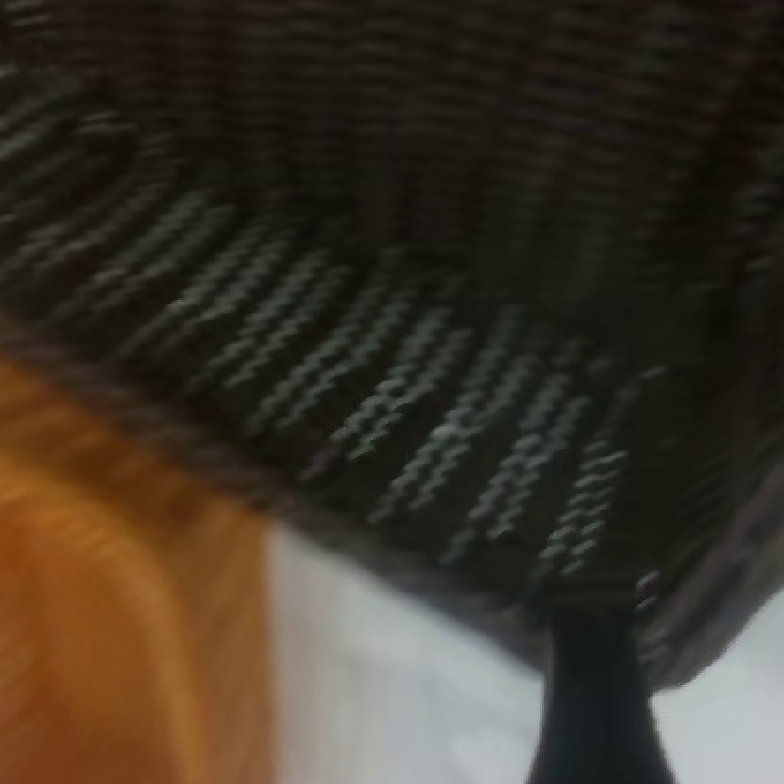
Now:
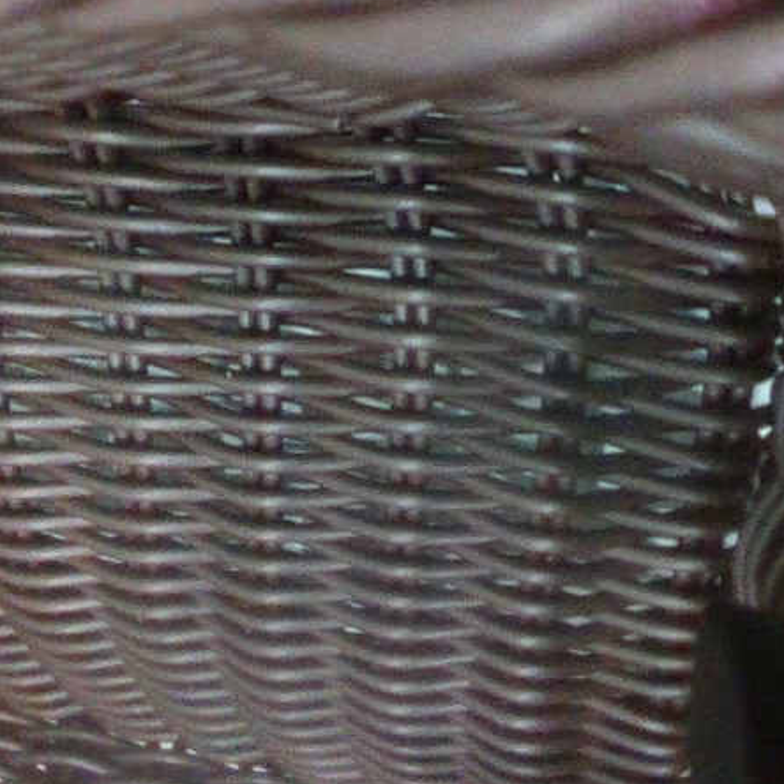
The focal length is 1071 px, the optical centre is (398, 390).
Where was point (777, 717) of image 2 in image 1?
on the gripper
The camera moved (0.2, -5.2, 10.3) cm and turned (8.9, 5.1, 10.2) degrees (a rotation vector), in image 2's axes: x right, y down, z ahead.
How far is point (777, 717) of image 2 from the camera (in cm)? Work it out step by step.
Match in image 1: it moves with the camera, so can't triangulate
Depth ~ 8.9 cm
